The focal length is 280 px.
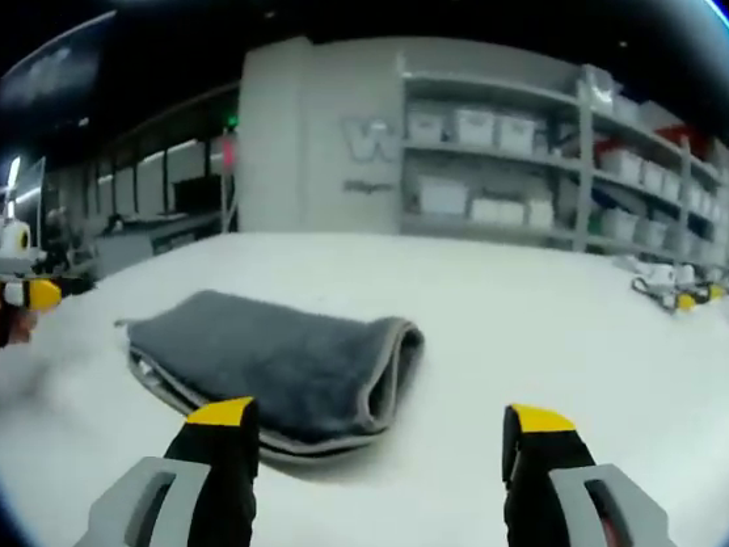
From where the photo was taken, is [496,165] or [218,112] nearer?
[496,165]

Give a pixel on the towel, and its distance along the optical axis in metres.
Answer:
(277, 360), 0.238 metres

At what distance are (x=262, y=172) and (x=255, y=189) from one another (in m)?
0.196

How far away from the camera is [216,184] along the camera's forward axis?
122.04 inches

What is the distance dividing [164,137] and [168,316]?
15.445ft

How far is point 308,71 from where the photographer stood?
7.486 ft

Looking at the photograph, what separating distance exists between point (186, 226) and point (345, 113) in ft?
6.089

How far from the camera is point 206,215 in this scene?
241.0 centimetres

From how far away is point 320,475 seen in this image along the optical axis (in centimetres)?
15.5

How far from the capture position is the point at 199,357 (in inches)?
9.04

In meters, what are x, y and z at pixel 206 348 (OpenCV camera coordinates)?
(-0.162, 0.075, 0.244)

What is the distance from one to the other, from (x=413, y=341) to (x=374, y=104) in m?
2.688

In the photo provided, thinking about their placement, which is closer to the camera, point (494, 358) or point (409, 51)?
point (494, 358)

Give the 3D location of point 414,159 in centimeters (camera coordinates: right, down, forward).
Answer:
(46.8, -107.5, 243.3)

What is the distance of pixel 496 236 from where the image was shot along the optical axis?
244.0 cm

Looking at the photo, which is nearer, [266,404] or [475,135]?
[266,404]

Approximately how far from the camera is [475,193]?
2.432 m

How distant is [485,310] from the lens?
0.408 metres
